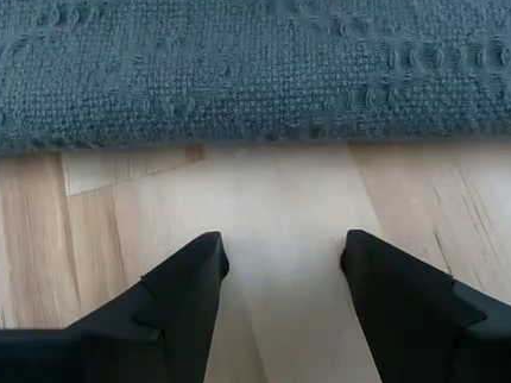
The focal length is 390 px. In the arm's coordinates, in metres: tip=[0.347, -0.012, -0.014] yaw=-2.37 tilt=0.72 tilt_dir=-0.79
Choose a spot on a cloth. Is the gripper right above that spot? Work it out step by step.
Cloth: pixel (44, 57)
Going straight down, the gripper lands at: (287, 255)
Offset right in the picture ~ -0.079 m
Offset up in the picture ~ 0.061 m
Picture right, in the arm's axes = (cos(yaw), sin(yaw)) = (cos(-2.37), sin(-2.37)) = (-0.717, -0.697)
Picture up, in the arm's axes = (-sin(yaw), cos(yaw)) = (0.697, -0.717)
Move = offset right * picture right + offset up * picture up = -0.079 * (-0.717, -0.697) + 0.061 * (0.697, -0.717) = (0.099, 0.011) m
Target = tip + move = (0.347, -0.012) + (0.099, 0.011) = (0.446, -0.001) m
Length of the move = sqrt(0.099**2 + 0.011**2) = 0.100 m
Lined up (within 0.02 m)? 0.100 >= 0.02, so no
